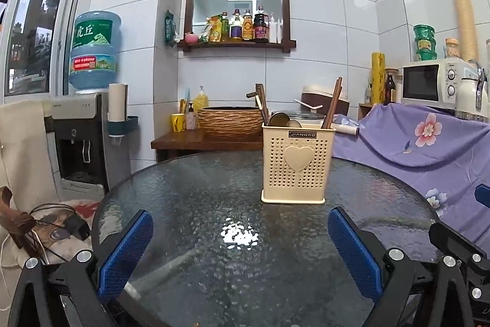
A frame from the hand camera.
In this image, is the cream perforated utensil holder @ <297, 164> narrower than 10 in?
[A] No
[B] Yes
[B] Yes
what's the real distance the woven basin @ <229, 121> to the cream perforated utensil holder @ <297, 164>
[A] 114.6 in
[B] 240.9 in
[C] 26.0 in
[D] 54.6 in
[C] 26.0 in
